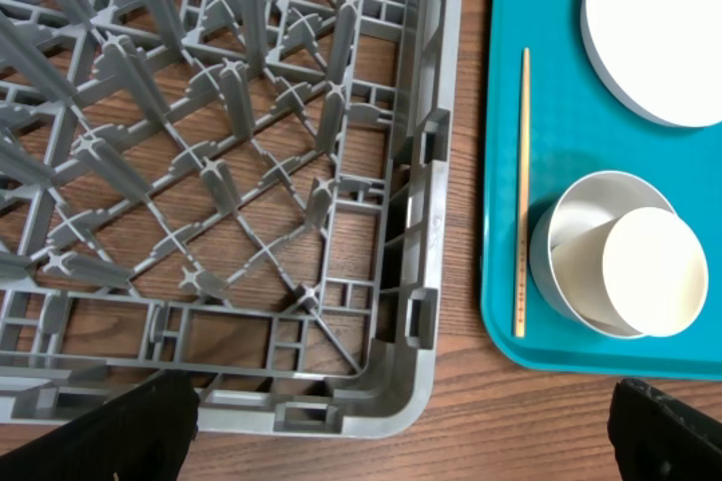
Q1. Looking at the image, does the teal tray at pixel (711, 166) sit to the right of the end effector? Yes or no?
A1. yes

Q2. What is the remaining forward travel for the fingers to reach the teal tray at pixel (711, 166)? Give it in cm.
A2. roughly 32.6cm

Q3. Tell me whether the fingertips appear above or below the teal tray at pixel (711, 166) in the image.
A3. below

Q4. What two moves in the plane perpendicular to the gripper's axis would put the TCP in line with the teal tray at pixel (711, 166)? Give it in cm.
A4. right by 28.9cm, down by 4.3cm

